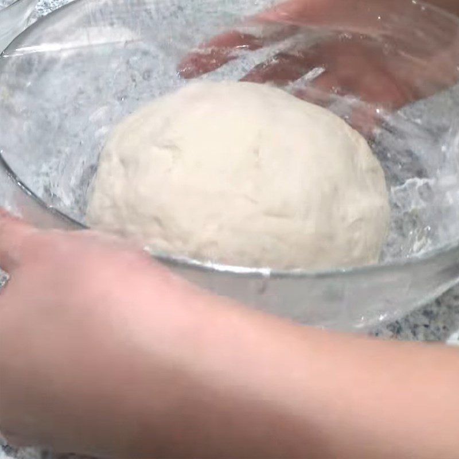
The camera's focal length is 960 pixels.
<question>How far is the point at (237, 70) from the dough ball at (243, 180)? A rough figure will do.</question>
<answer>14 centimeters</answer>
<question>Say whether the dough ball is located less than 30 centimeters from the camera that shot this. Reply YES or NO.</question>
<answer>NO</answer>
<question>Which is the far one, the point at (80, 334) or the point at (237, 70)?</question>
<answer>The point at (237, 70)</answer>
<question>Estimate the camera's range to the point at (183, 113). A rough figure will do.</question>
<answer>55 centimeters</answer>
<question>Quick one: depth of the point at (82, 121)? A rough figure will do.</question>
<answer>61 centimeters</answer>
